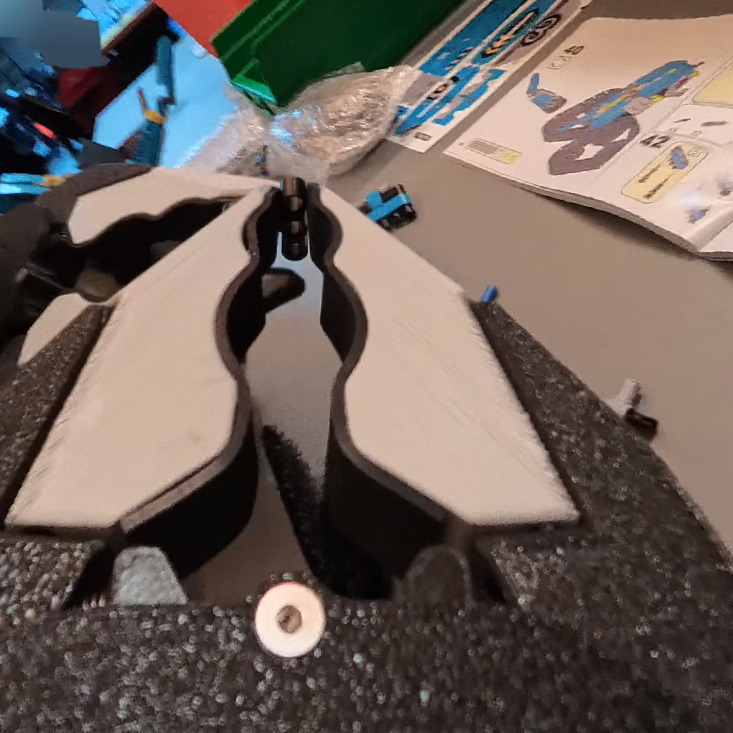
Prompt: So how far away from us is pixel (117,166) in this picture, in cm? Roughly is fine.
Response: 20

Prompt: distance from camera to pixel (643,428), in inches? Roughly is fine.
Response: 8

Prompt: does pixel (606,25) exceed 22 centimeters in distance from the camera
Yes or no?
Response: Yes

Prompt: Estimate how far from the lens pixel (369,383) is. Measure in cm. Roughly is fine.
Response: 8

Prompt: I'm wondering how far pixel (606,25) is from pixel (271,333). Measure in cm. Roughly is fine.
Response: 28

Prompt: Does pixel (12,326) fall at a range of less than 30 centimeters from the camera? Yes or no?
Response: Yes

